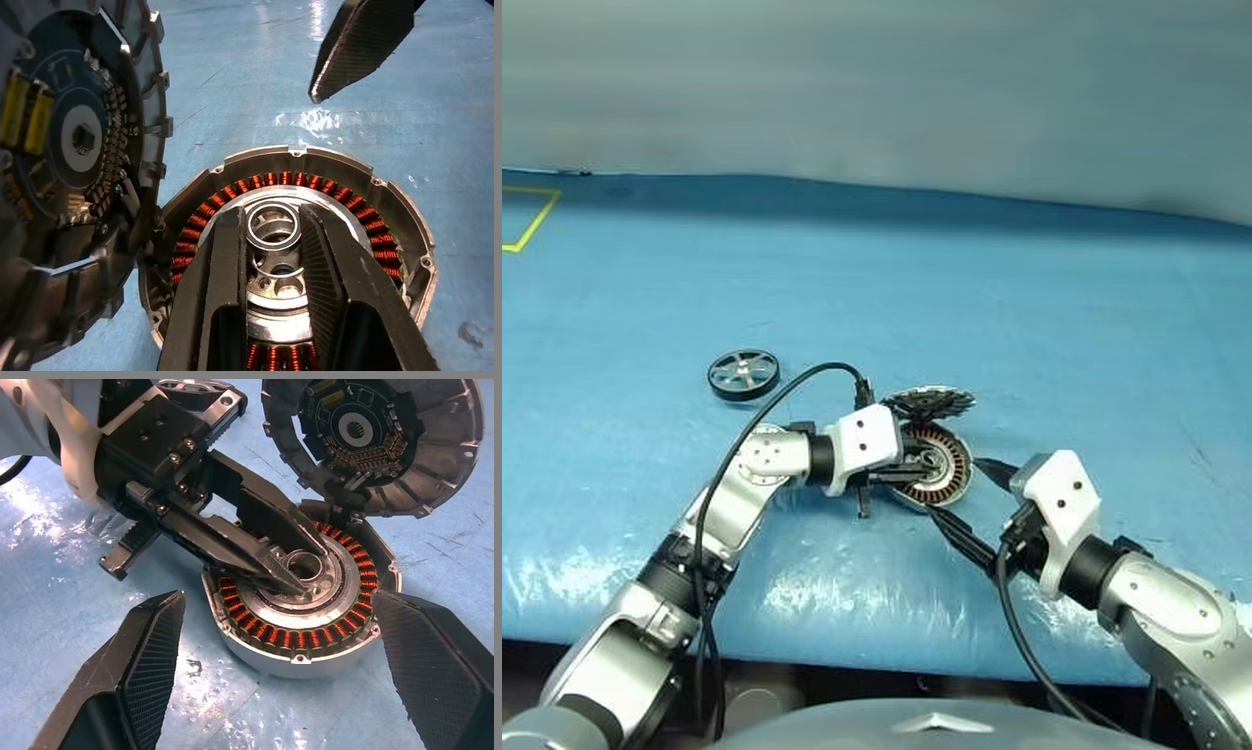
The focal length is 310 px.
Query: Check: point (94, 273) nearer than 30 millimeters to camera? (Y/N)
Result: N.
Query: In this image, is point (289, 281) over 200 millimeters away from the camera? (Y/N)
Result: N.
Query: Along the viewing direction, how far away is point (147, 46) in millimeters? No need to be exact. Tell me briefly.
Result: 90 millimeters.
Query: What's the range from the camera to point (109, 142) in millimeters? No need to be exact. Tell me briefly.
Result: Roughly 83 millimeters from the viewpoint.
